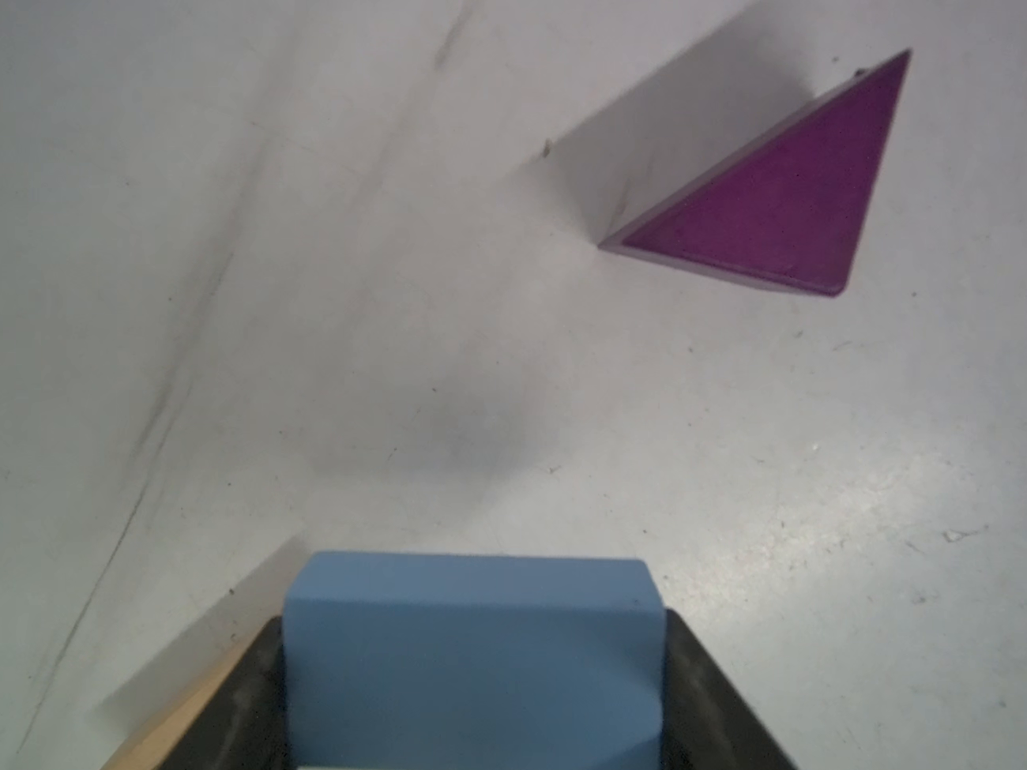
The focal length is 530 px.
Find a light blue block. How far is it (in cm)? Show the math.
Pixel: (458, 663)
Edge pixels: (285, 659), (662, 671)
Apparent span = √((662 − 285)² + (671 − 659)²) = 377 px
Physical span ≈ 5.5 cm
Distance from the camera = focal length × physical span / apparent span = 530 × 5.5 / 377 = 7.7 cm
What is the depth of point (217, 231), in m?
0.12
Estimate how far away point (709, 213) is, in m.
0.09
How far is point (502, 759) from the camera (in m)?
0.08
